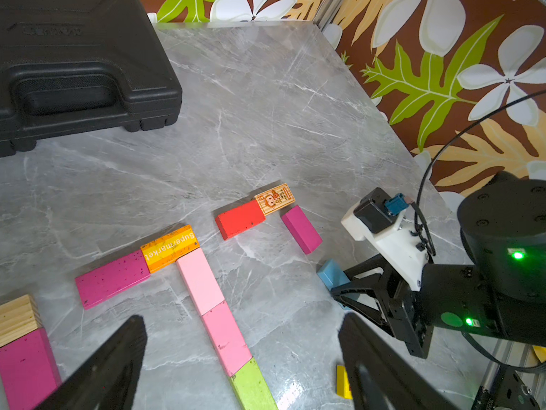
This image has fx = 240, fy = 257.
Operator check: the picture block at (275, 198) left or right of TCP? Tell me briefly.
Right.

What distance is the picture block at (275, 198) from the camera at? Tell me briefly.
That's 33.7 cm.

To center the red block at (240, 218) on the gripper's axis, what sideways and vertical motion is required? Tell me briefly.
It's 0.2 cm left and 7.7 cm down.

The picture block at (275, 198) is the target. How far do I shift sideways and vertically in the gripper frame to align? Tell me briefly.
You'd move 4.7 cm right and 7.1 cm down.

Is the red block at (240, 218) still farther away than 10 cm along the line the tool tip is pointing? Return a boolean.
true

